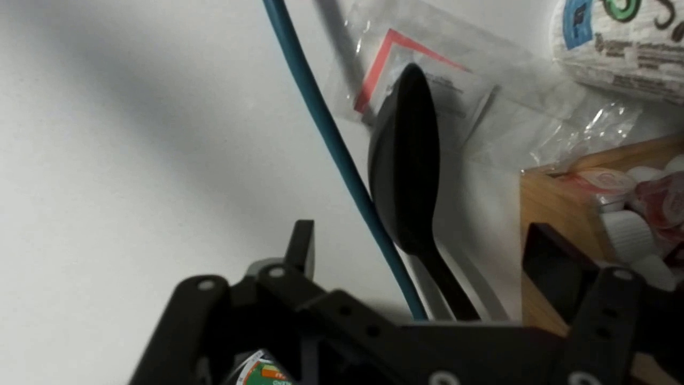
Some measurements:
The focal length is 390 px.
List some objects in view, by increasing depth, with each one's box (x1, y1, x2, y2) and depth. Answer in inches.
1. white printed container: [551, 0, 684, 105], 6.3 in
2. black plastic spoon: [369, 64, 480, 320], 7.1 in
3. white plastic cap: [601, 211, 658, 265], 7.9 in
4. wooden box: [520, 135, 684, 385], 8.1 in
5. clear plastic bag: [324, 0, 641, 170], 8.8 in
6. white plastic cap: [626, 166, 668, 183], 9.2 in

